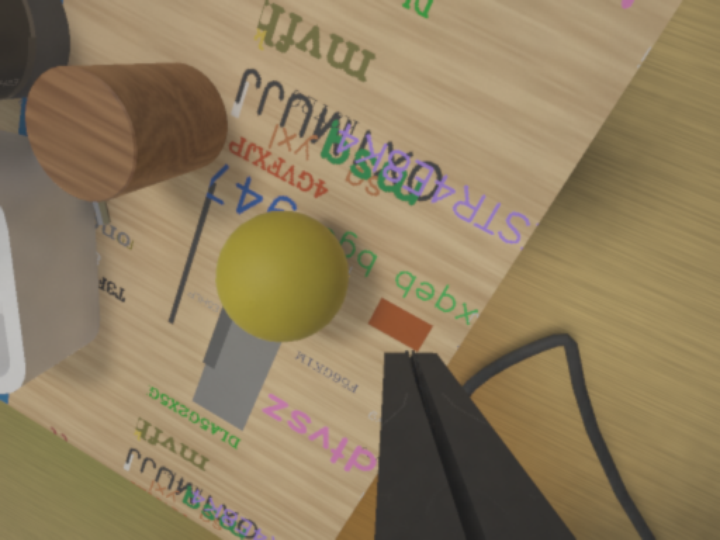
Prompt: How far do you reckon the ball at (281, 276) is from point (419, 173)?
Response: ~5.6 centimetres.

Prompt: how far away is the cylinder at (123, 125) from point (121, 175)
Response: ~1.4 centimetres.

Prompt: What margin of depth does point (377, 193) have over the cylinder at (123, 125)?
Response: ~3.7 centimetres.

Prompt: For this image, determine the depth of the ball at (281, 276).
Response: ~15.6 centimetres.

Prompt: Tell me how far it is between point (377, 193) and point (274, 428).
Response: ~11.5 centimetres.

Prompt: Judge whether point (168, 24) lies more than 7.5 centimetres away from the camera.
Response: Yes.

